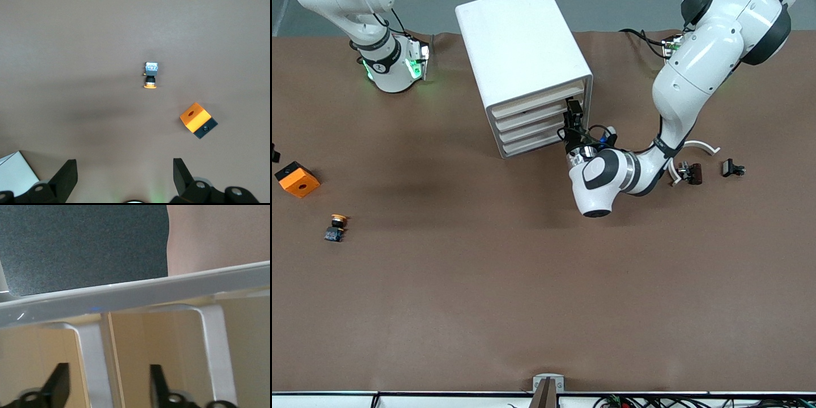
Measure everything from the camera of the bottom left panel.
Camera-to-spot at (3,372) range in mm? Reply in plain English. 142 mm.
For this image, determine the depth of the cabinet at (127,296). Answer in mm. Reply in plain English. Roughly 120 mm.
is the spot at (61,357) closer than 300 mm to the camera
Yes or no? Yes
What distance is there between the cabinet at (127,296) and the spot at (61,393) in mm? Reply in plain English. Straight line: 72 mm.
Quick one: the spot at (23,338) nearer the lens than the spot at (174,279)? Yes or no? No
